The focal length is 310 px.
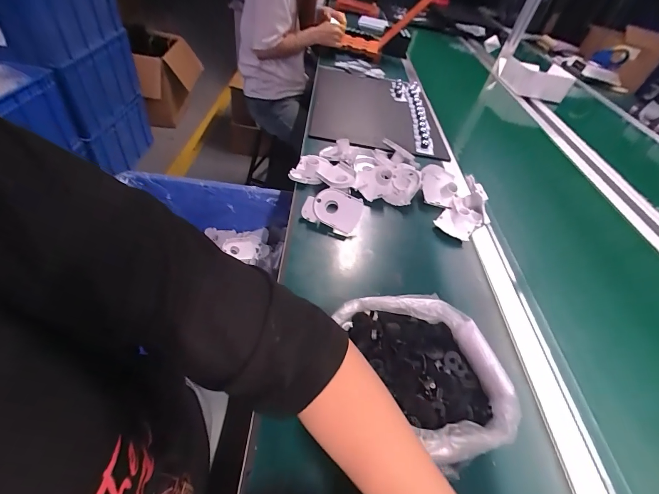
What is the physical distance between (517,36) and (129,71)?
1581mm

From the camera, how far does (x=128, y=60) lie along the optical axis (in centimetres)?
134.8

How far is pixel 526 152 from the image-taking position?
1252 mm

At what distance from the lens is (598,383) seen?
4.384ft

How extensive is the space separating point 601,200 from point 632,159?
182mm

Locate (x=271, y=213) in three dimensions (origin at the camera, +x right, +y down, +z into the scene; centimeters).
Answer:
(-15.7, -9.2, 83.9)

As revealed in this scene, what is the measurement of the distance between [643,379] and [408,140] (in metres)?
1.34

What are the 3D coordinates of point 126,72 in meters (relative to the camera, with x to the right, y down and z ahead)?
(-0.879, -0.757, 1.341)

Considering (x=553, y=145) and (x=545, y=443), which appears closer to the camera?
(x=545, y=443)

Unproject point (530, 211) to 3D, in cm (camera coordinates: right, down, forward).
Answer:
(90.5, -15.8, 139.5)

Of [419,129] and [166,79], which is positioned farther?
[166,79]

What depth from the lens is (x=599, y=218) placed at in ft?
3.97

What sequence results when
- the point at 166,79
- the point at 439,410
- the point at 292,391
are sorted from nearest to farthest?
1. the point at 292,391
2. the point at 439,410
3. the point at 166,79

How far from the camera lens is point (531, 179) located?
4.315ft

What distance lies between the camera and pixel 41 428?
14.7cm

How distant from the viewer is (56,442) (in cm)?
15.1

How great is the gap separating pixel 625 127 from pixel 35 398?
1.73 meters

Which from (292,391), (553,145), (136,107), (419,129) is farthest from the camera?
(136,107)

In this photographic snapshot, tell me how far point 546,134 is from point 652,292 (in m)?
0.72

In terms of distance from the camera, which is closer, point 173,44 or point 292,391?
point 292,391

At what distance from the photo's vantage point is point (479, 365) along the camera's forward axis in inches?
13.08

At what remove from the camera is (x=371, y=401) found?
0.24 metres

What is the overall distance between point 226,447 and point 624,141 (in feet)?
5.42
